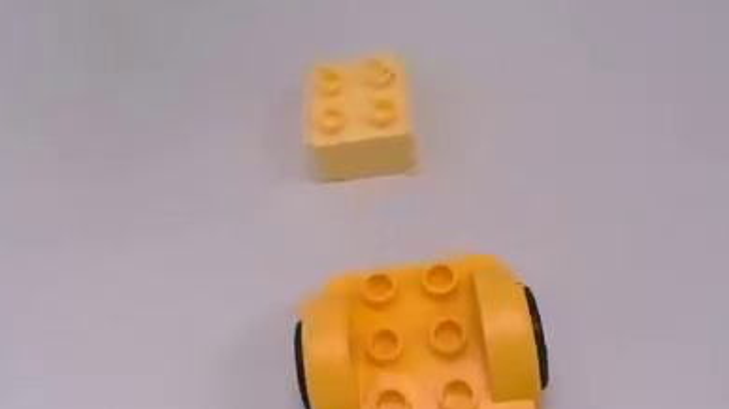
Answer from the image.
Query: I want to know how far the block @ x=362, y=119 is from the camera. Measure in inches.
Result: 9.0 inches
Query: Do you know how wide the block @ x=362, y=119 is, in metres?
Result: 0.033 metres
